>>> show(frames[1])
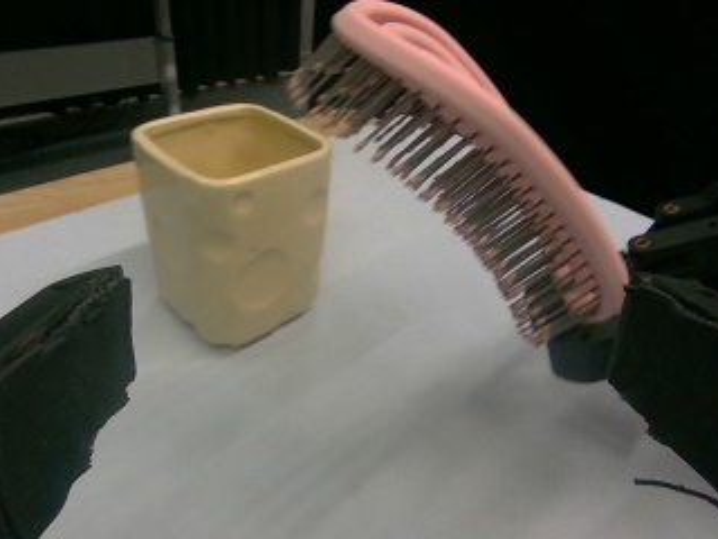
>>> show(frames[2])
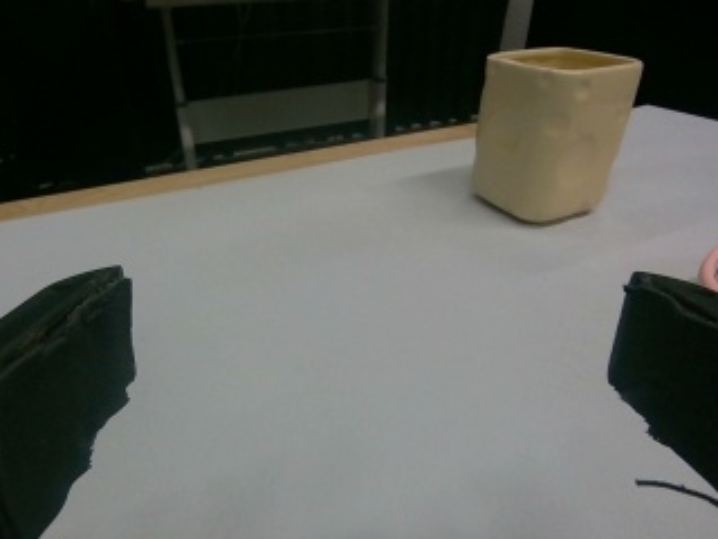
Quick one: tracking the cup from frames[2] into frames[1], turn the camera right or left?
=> Left.
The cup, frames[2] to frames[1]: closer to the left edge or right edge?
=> Left edge.
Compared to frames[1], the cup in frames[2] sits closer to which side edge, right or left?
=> Right.
